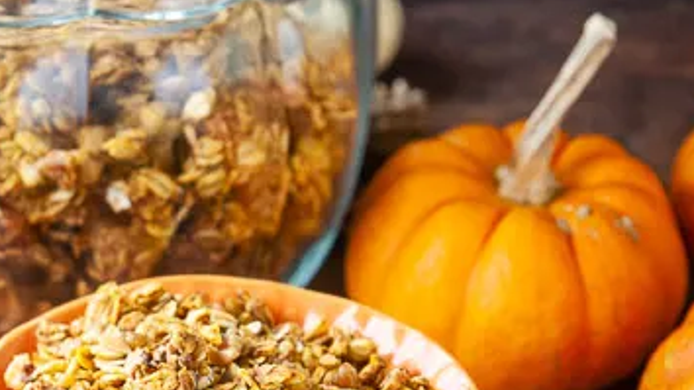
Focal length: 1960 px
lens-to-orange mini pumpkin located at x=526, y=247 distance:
52.9 cm.
